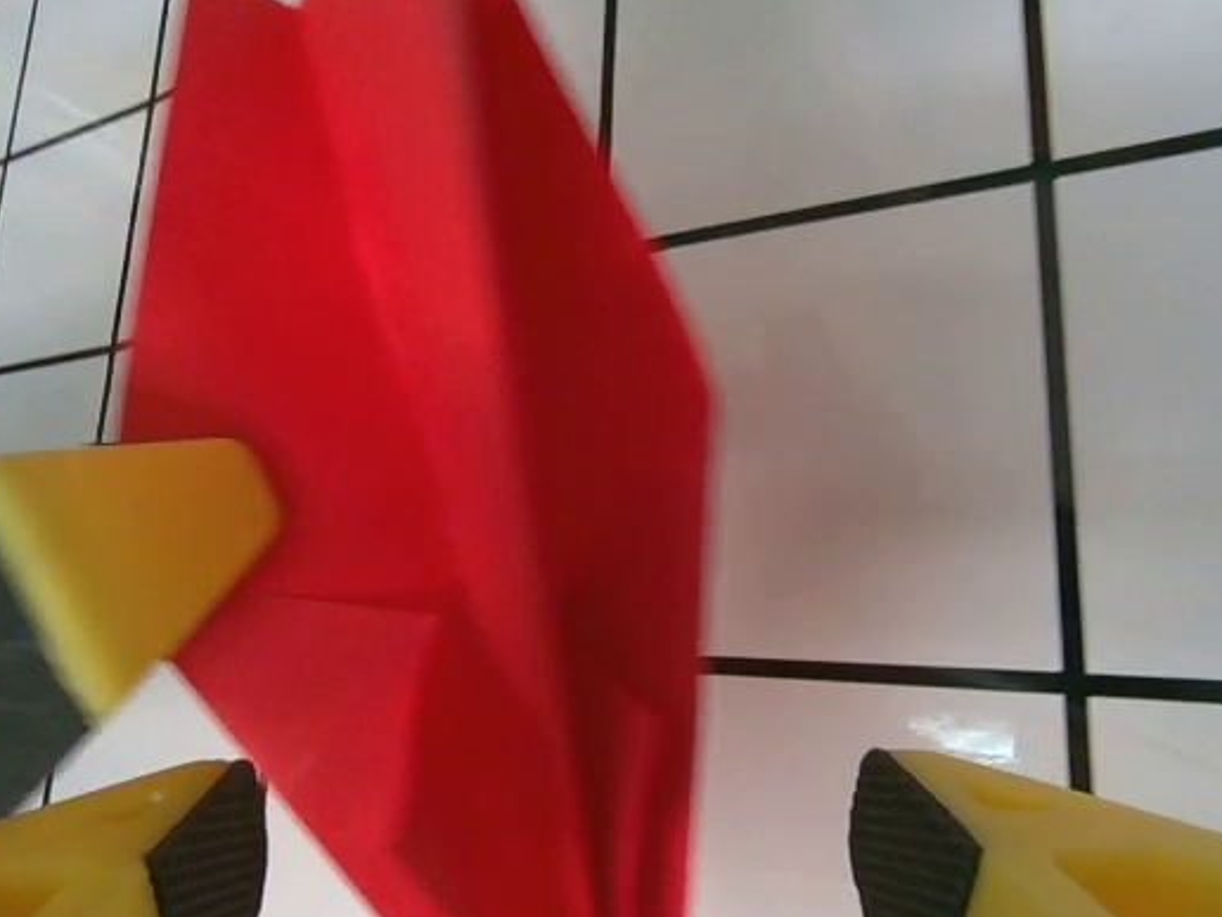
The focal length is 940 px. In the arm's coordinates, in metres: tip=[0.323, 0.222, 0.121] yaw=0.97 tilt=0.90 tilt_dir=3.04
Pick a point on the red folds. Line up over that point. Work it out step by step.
Red folds: at (458, 522)
Spot straight below the gripper: (845, 769)
Offset right in the picture ≈ -0.027 m
Offset up in the picture ≈ 0.036 m
Picture right, in the arm's axes = (cos(yaw), sin(yaw)) = (cos(0.97), sin(0.97)) = (0.565, 0.825)
Picture up, in the arm's axes = (-sin(yaw), cos(yaw)) = (-0.825, 0.565)
Move = offset right × picture right + offset up × picture up = -0.027 × (0.565, 0.825) + 0.036 × (-0.825, 0.565) = (-0.045, -0.002) m
Target = tip + move = (0.323, 0.222) + (-0.045, -0.002) = (0.278, 0.220) m
Distance to move = √((-0.045)² + (-0.002)²) = 0.045 m
Lined up already (within 0.02 m)? 0.045 ≥ 0.02, so no
